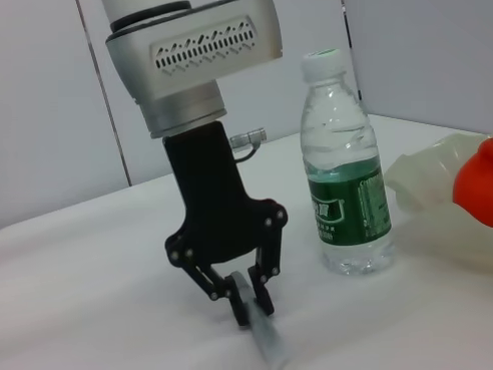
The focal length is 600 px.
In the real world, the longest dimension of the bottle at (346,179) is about 18 centimeters.
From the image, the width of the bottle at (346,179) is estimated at 6 centimeters.
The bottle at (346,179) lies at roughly 47 centimeters from the camera.
